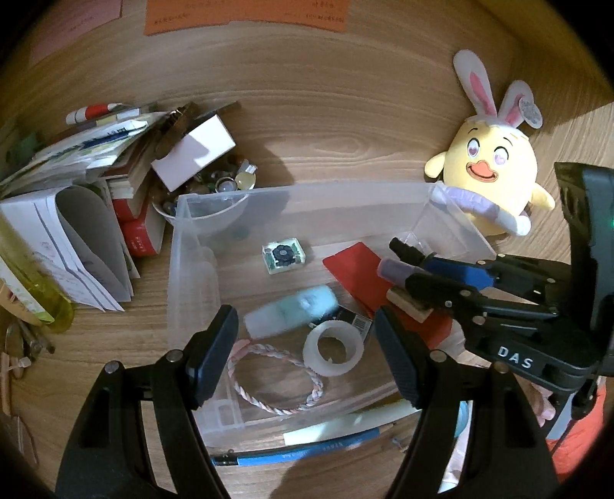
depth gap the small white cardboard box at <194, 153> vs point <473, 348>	8 centimetres
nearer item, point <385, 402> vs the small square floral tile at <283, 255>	point <385, 402>
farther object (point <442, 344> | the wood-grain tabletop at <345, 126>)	the wood-grain tabletop at <345, 126>
